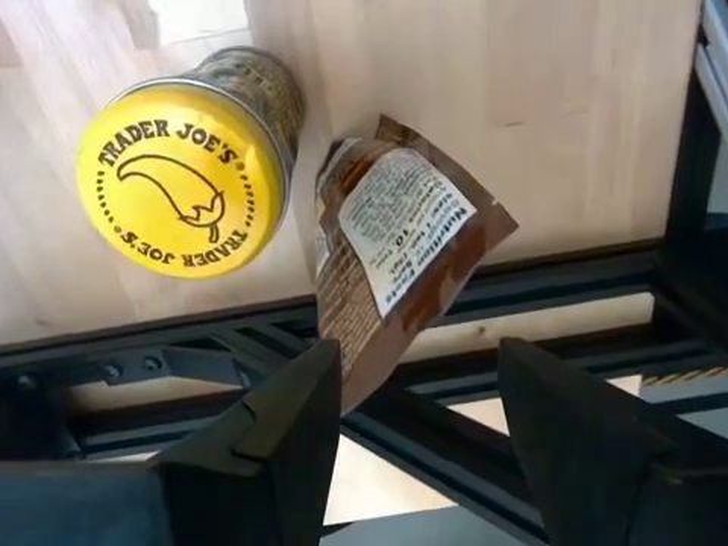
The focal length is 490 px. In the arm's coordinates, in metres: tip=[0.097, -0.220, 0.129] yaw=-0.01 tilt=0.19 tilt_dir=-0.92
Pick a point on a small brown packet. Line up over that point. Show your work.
Small brown packet: at (413, 222)
Where the gripper would land: (397, 311)
Gap right in the image ≈ 0.008 m
Gap up in the image ≈ 0.016 m
Image right, in the arm's axes = (cos(yaw), sin(yaw)) = (cos(-0.01), sin(-0.01)) = (1.000, -0.010)
Image up, in the arm's axes = (-sin(yaw), cos(yaw)) = (0.010, 1.000)
Move = gap right × image right + gap up × image up = 0.008 × (1.000, -0.010) + 0.016 × (0.010, 1.000) = (0.008, 0.016) m
New position = tip + move = (0.097, -0.220) + (0.008, 0.016) = (0.105, -0.204) m
Length of the move = √(0.008² + 0.016²) = 0.018 m
Lined up before the move (within 0.02 m)? 0.018 < 0.02, so yes
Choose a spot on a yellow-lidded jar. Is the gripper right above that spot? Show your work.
Yellow-lidded jar: at (187, 152)
Where the gripper would land: (397, 311)
Gap right in the image ≈ -0.048 m
Gap up in the image ≈ 0.042 m
Image right, in the arm's axes = (cos(yaw), sin(yaw)) = (cos(-0.01), sin(-0.01)) = (1.000, -0.010)
Image up, in the arm's axes = (-sin(yaw), cos(yaw)) = (0.010, 1.000)
Move = gap right × image right + gap up × image up = -0.048 × (1.000, -0.010) + 0.042 × (0.010, 1.000) = (-0.048, 0.042) m
New position = tip + move = (0.097, -0.220) + (-0.048, 0.042) = (0.049, -0.178) m
Length of the move = √((-0.048)² + 0.042²) = 0.064 m
Lined up (within 0.02 m)? 0.064 ≥ 0.02, so no
